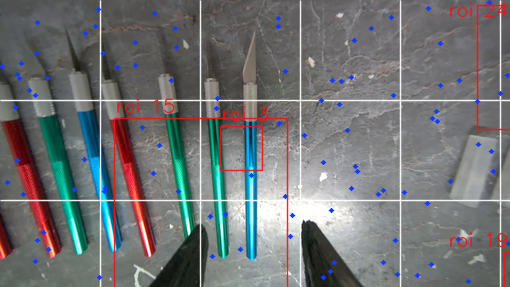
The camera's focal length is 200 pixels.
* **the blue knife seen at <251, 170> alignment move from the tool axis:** Left by 0 cm, then up by 1 cm
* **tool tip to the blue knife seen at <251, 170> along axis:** 4 cm
